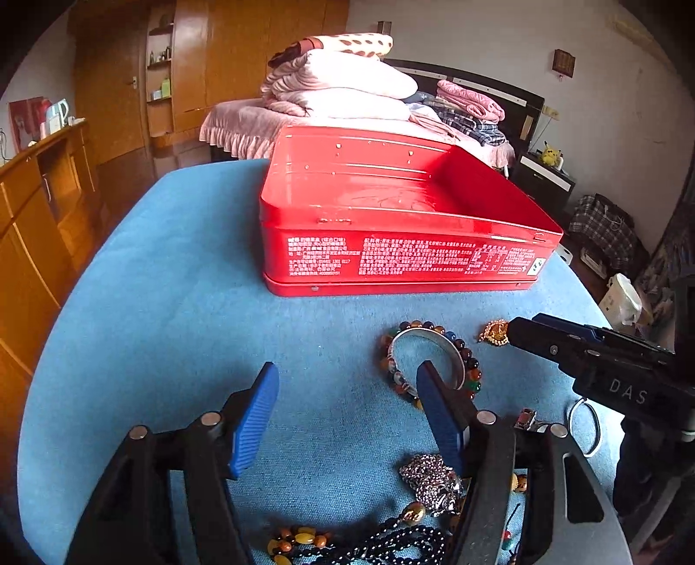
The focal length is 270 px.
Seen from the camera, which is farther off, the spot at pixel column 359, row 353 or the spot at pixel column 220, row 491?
spot at pixel column 359, row 353

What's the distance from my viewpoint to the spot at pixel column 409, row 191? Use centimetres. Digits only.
32.2

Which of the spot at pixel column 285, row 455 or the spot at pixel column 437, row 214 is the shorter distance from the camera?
spot at pixel column 285, row 455

